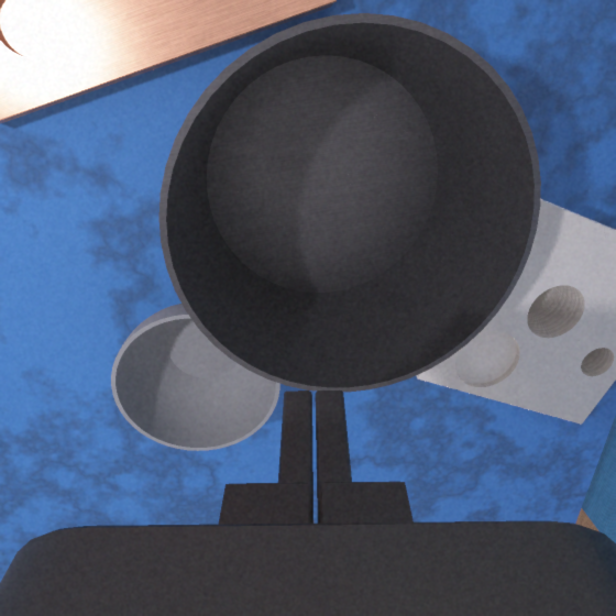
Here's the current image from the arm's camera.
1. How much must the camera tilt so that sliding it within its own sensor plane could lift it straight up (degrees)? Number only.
63
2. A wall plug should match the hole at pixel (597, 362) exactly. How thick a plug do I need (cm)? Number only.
2.4
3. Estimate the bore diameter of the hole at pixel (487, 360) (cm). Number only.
4.4
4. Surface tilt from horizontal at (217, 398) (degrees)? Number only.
51
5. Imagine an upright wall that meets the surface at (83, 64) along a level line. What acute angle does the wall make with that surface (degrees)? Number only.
90
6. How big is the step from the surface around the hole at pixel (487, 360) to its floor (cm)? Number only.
0.5
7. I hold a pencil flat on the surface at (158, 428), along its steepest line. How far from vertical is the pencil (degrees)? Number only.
5
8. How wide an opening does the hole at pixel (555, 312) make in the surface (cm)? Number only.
3.8
